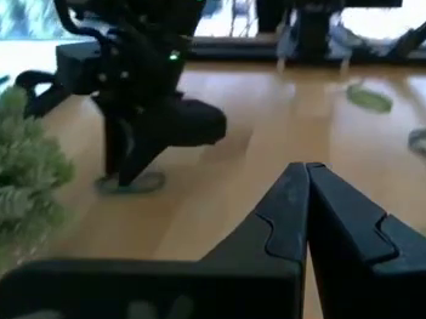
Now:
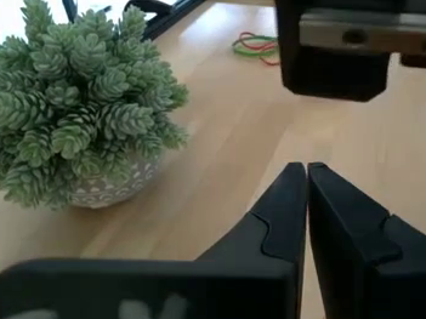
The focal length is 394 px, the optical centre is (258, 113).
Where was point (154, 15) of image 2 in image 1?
[48, 87]
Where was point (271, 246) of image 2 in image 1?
on the gripper
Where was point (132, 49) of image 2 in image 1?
[9, 129]
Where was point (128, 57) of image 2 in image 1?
[4, 138]
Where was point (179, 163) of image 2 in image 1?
[72, 241]
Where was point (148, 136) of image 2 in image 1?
[29, 218]
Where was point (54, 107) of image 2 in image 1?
out of view
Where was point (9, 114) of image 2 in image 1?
out of view
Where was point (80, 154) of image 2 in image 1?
out of view
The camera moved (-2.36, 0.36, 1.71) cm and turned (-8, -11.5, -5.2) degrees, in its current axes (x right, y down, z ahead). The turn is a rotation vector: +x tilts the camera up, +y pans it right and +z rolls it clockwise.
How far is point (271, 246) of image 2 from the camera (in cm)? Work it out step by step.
Same point in image 1: it moves with the camera, so can't triangulate
Depth ≈ 6.2 cm
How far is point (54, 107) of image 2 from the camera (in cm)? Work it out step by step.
Same point in image 1: out of view, so can't triangulate
Depth ≈ 22.6 cm
